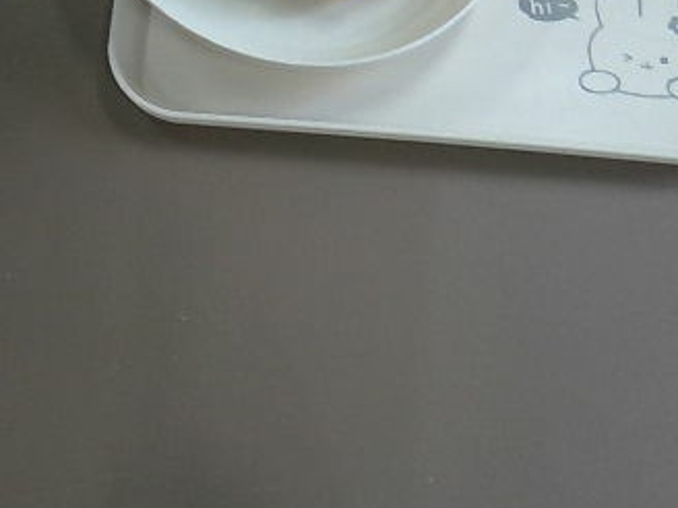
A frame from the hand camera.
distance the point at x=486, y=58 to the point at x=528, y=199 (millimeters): 71
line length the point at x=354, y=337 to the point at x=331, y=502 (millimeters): 70
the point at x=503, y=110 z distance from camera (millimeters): 447
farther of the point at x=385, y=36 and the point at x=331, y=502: point at x=385, y=36
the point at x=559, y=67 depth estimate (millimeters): 458
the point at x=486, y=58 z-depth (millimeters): 455
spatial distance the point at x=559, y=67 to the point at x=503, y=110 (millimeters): 37
